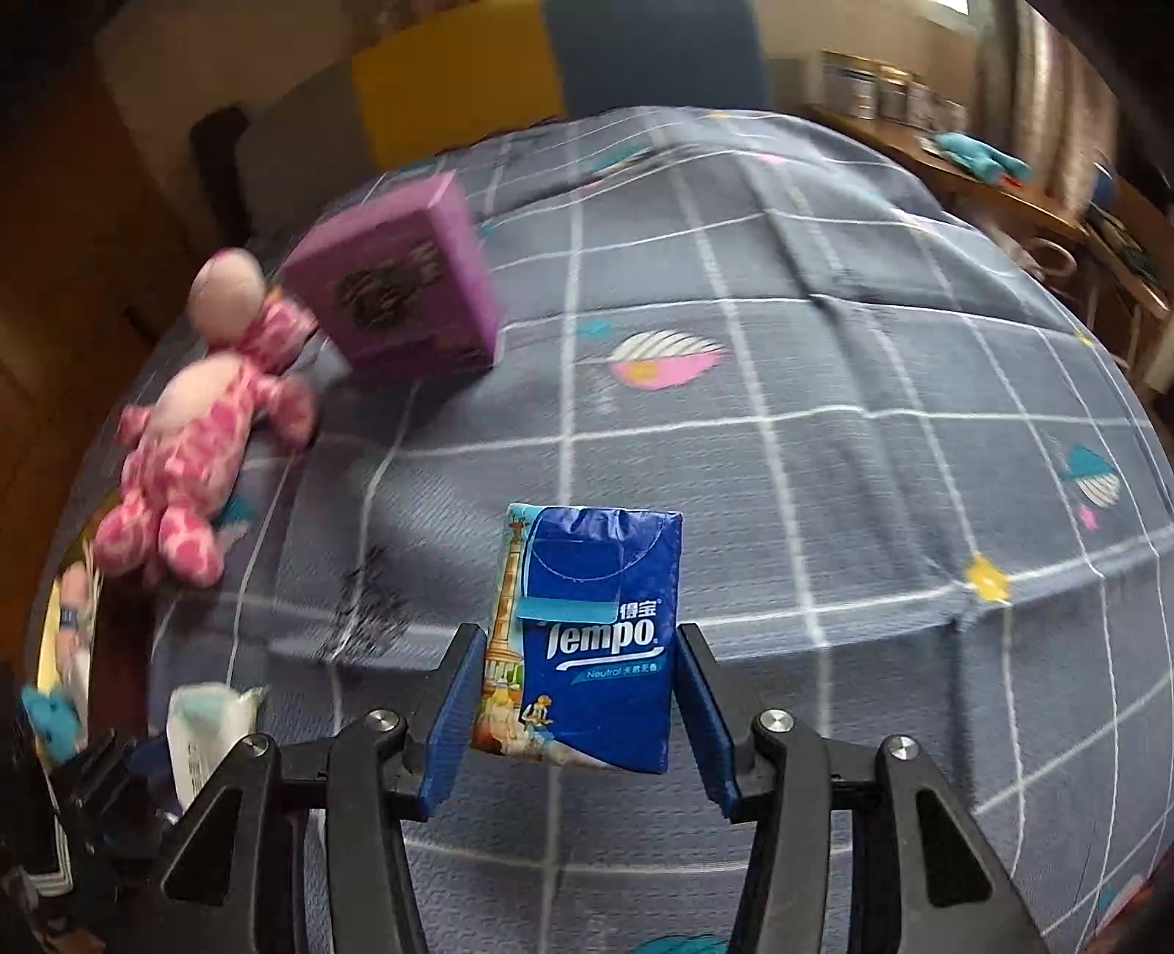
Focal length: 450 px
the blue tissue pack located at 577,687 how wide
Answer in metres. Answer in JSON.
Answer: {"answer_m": 0.046}
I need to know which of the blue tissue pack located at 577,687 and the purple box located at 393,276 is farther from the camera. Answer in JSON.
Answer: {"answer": "purple box"}
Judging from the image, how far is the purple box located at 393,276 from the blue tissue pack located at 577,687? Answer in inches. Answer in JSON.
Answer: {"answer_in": 8.9}
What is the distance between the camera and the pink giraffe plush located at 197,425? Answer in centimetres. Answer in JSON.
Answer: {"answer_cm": 22.0}
